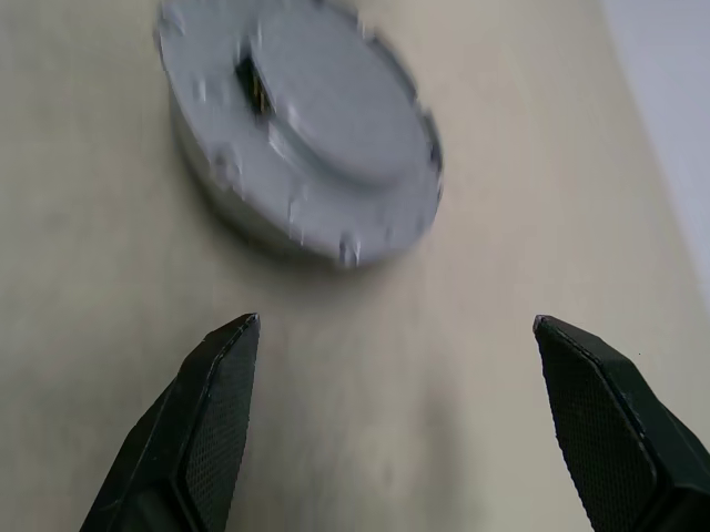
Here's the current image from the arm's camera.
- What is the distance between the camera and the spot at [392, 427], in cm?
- It's roughly 13.9 centimeters from the lens.
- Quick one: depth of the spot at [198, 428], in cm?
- Estimated at 6.5 centimeters.
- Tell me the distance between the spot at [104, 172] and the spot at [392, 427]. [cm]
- Estimated: 10.9 centimeters.
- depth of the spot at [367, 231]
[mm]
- Its depth is about 115 millimeters.
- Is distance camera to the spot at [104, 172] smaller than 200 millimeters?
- yes
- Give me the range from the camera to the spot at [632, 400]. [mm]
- Somewhere near 69 millimeters.
